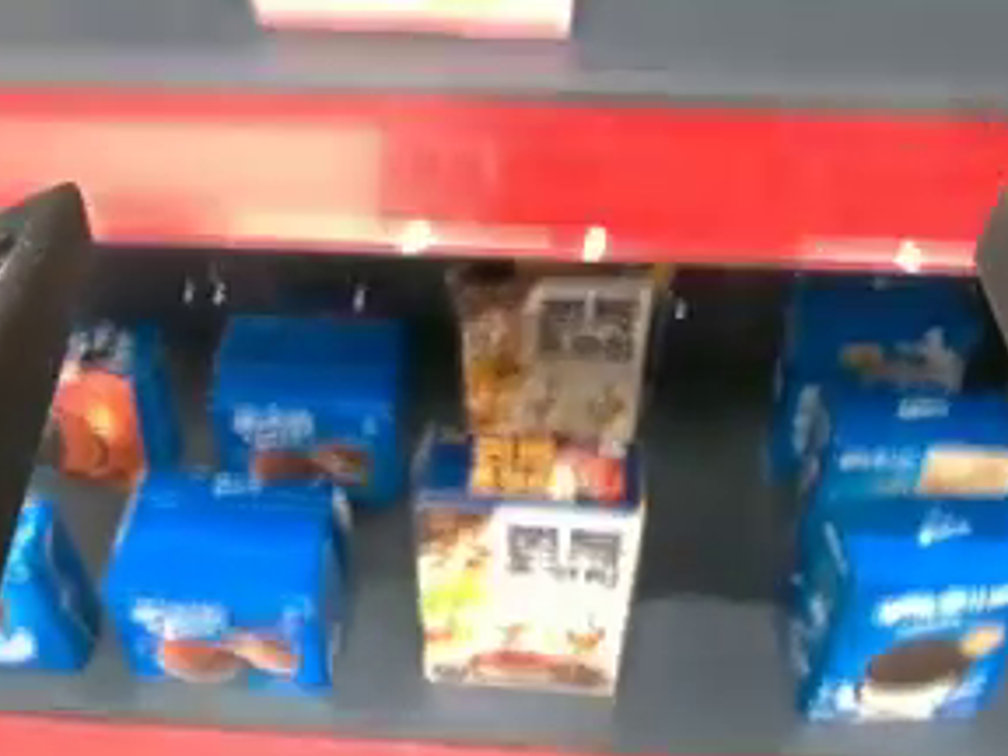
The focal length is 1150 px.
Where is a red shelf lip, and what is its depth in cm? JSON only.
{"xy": [565, 176], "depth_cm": 31.5}
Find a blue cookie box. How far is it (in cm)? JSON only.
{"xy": [915, 568], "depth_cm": 51.5}
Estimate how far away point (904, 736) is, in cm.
58.0
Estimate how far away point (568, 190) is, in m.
0.316
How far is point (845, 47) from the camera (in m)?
0.324
